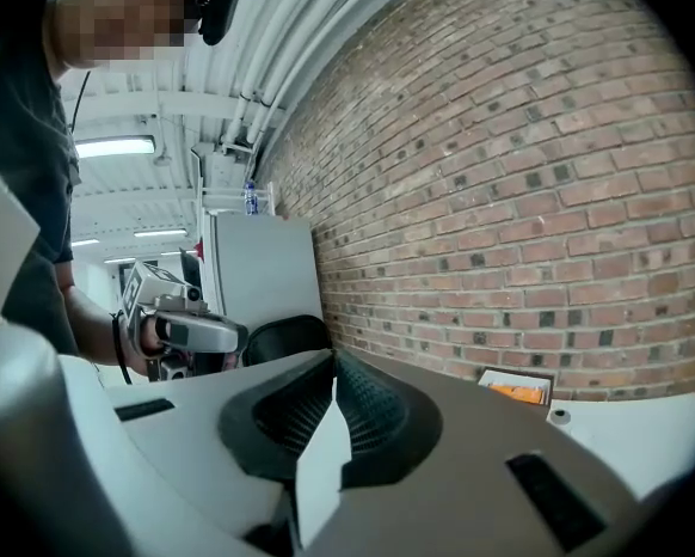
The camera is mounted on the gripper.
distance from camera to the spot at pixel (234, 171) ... 1.818 m.
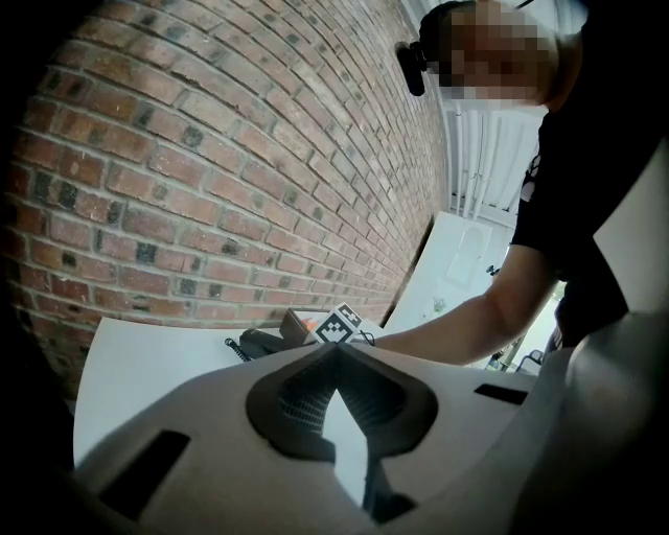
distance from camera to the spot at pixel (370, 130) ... 0.475 m.
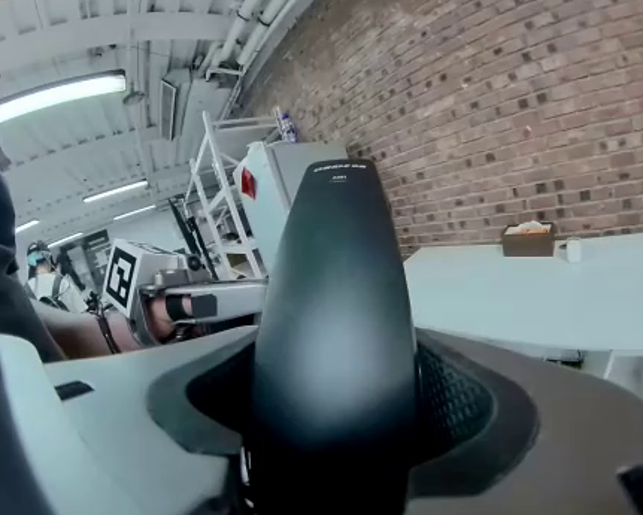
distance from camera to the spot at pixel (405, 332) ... 0.091 m.
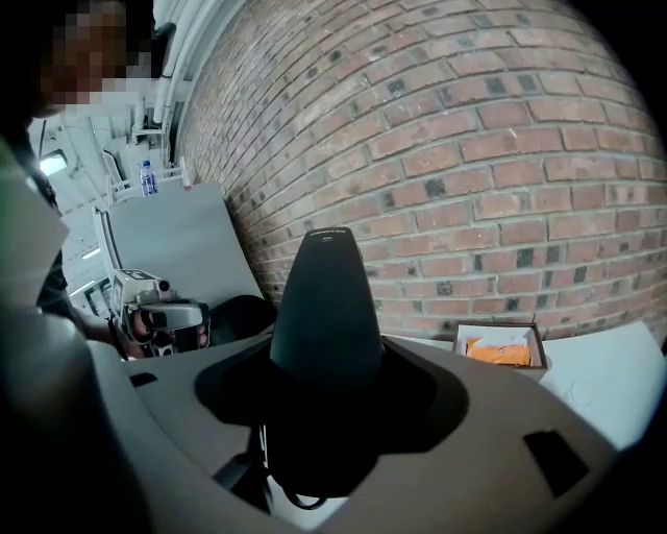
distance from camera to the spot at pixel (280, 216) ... 0.566 m.
